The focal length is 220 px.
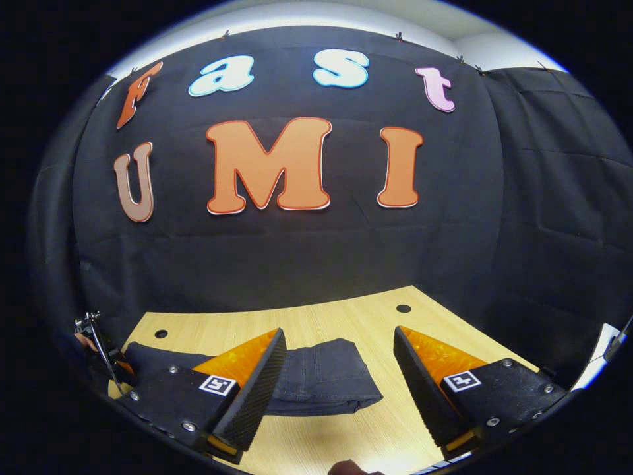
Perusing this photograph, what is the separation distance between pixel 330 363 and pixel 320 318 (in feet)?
0.74

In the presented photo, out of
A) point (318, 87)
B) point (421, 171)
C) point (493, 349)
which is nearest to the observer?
point (493, 349)

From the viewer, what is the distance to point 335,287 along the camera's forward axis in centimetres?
73.3

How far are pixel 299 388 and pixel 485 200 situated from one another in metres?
1.07

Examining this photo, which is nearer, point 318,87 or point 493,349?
point 493,349

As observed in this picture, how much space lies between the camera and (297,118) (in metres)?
0.53

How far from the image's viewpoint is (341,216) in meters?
0.65

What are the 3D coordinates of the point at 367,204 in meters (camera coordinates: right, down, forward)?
(0.163, -0.120, 0.658)

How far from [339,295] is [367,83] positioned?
869mm

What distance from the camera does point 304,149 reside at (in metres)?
0.56

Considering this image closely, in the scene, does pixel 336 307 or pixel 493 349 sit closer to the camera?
pixel 493 349

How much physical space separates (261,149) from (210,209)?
24.5 centimetres

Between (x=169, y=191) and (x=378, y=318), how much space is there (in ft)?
2.68

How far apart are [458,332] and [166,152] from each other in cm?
109.6

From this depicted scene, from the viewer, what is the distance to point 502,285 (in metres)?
0.68

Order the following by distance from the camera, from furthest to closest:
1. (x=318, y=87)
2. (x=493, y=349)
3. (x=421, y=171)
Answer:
(x=421, y=171) → (x=318, y=87) → (x=493, y=349)

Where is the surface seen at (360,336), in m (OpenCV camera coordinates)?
(0.125, 0.334, 0.553)

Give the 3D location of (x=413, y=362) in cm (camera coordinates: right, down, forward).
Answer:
(5.3, 8.0, 9.0)

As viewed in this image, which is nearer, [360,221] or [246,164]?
[246,164]

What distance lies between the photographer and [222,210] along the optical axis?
0.57 metres

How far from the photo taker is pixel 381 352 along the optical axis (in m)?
0.48

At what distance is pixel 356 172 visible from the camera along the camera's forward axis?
0.62 meters

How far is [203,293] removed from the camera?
25.36 inches
